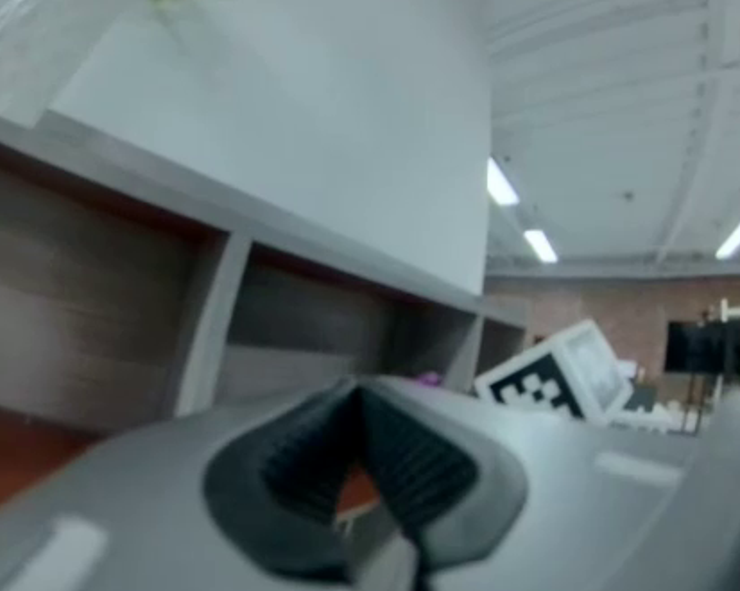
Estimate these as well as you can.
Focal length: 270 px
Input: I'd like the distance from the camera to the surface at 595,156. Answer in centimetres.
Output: Looking through the camera, the surface at 595,156 is about 180.4 cm away.
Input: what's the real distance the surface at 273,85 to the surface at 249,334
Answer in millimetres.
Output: The straight-line distance between the surface at 273,85 and the surface at 249,334 is 292 mm.
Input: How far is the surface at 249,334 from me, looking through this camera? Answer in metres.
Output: Seen from the camera, the surface at 249,334 lies at a depth of 0.276 m.
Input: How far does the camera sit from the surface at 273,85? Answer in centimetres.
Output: The distance from the camera to the surface at 273,85 is 24.5 cm.
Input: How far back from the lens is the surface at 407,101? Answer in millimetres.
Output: The depth of the surface at 407,101 is 417 mm.
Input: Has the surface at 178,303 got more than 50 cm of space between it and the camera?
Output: no
